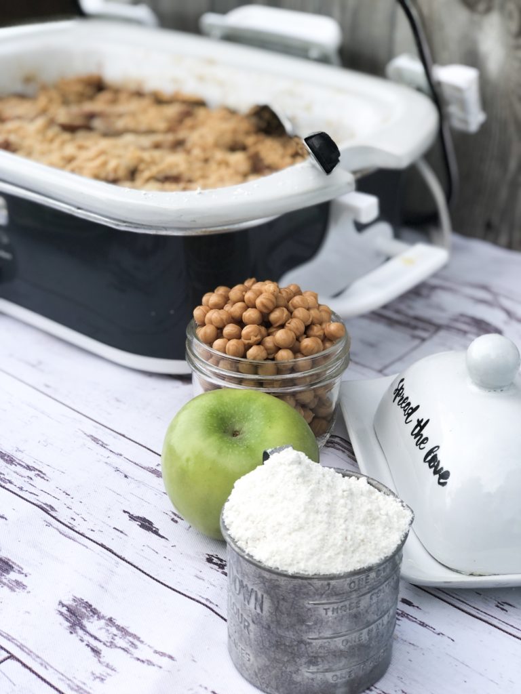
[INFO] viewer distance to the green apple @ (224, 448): 639 millimeters
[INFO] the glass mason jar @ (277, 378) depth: 696 millimeters
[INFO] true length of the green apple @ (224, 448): 73 millimeters
